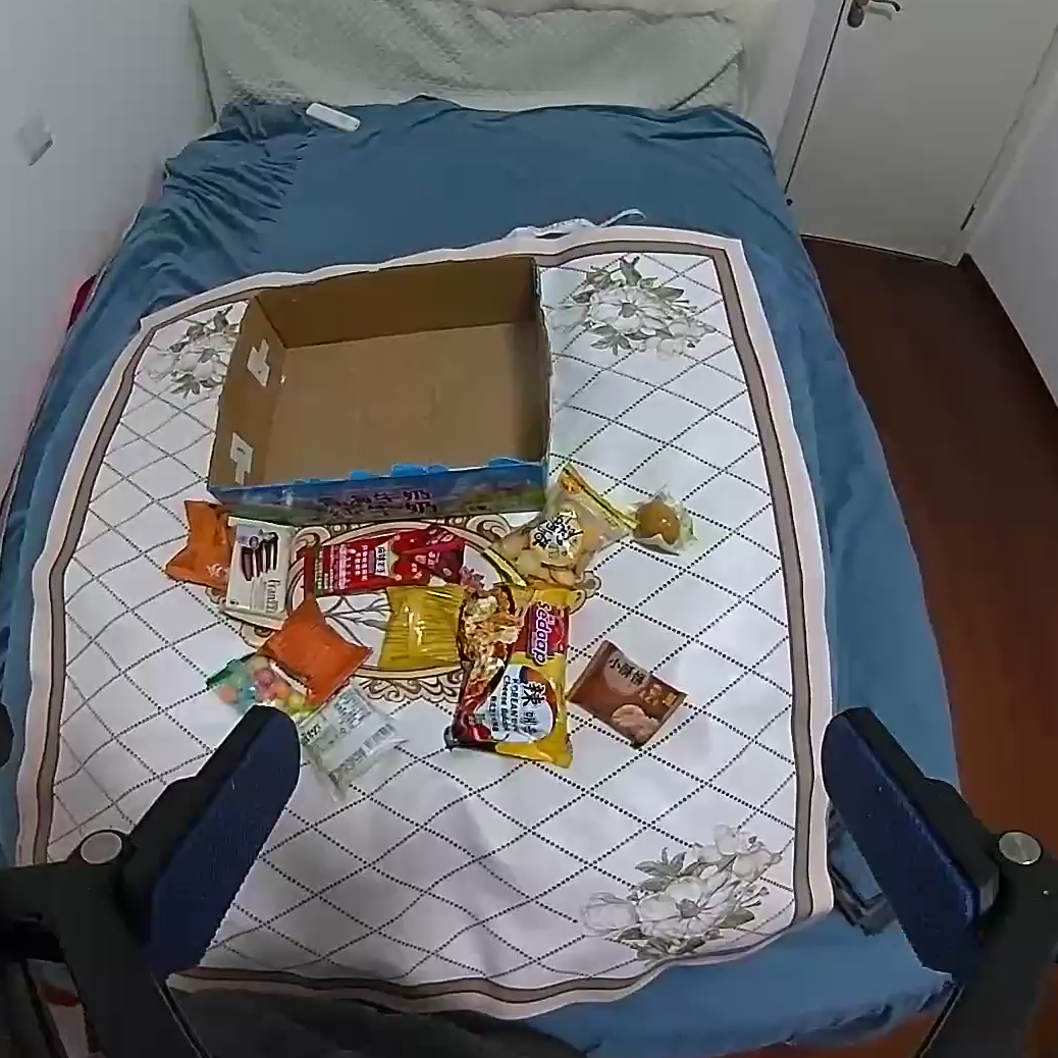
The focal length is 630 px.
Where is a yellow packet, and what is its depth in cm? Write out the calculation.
Pixel: (417, 625)
Opposite edges: (414, 677), (426, 585)
Apparent span = √((426 - 414)² + (677 - 585)²) = 93 px
Actual span ≈ 7.6 cm
Distance = focal length · actual span / apparent span = 630 · 7.6 / 93 = 51.5 cm
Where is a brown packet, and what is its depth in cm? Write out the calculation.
Pixel: (626, 691)
Opposite edges: (584, 668), (662, 724)
Apparent span = √((662 - 584)² + (724 - 668)²) = 96 px
Actual span ≈ 7.4 cm
Distance = focal length · actual span / apparent span = 630 · 7.4 / 96 = 48.6 cm
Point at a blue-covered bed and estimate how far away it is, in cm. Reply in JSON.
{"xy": [463, 176], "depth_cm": 111.9}
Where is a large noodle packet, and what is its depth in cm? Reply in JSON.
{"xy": [514, 686], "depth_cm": 47.1}
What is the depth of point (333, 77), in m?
1.19
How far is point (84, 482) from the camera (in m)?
0.52
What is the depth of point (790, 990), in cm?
43.7
